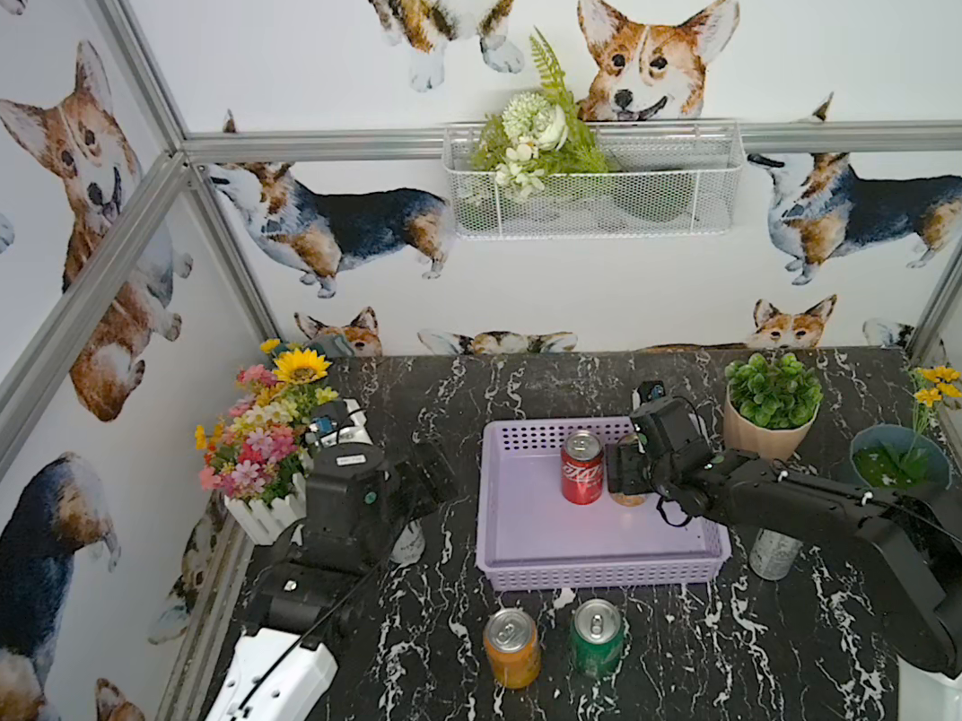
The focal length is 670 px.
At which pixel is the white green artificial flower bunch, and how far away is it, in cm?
(516, 164), 81.1 cm
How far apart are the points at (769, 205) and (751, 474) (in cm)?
55.8
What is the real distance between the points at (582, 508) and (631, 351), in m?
0.375
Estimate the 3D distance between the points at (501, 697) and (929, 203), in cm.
97.6
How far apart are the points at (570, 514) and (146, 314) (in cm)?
63.9
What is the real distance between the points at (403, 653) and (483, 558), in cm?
16.7
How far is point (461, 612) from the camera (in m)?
0.927
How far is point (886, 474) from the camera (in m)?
0.981
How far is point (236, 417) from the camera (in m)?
0.923
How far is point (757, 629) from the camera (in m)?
0.912
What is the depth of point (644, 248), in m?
1.117
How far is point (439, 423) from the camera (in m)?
1.147
